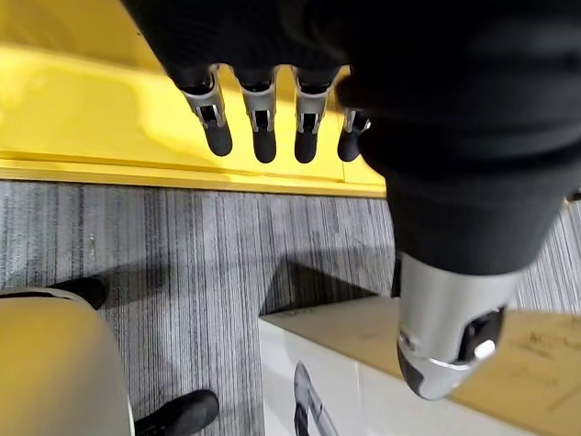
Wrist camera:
Q1. Find the depth of the surface at <504, 340>. (Unit: cm)
A1. 32.5 centimeters

Q2. quick check: the surface at <273, 352> or the surface at <385, 110> closer to cam?
A2. the surface at <385, 110>

Q3. Am I right that the surface at <261, 24> is closer to the camera than the surface at <313, 392>, or not?
A3. yes

Q4. which is deeper the surface at <91, 293> or the surface at <228, 275>
A4. the surface at <228, 275>

